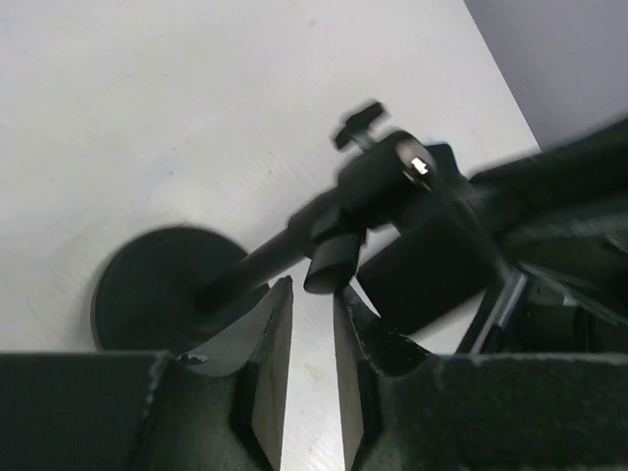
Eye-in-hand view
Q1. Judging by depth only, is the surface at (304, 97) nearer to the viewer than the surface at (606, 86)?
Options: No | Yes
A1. Yes

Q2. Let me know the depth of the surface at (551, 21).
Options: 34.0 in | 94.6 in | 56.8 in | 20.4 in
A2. 20.4 in

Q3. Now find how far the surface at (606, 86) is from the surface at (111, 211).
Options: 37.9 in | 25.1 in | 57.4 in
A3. 25.1 in

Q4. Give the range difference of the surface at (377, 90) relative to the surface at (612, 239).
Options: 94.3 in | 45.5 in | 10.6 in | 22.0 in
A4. 10.6 in

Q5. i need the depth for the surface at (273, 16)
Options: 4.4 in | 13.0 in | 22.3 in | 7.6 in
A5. 13.0 in

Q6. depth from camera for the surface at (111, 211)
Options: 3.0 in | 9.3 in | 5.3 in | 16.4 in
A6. 9.3 in

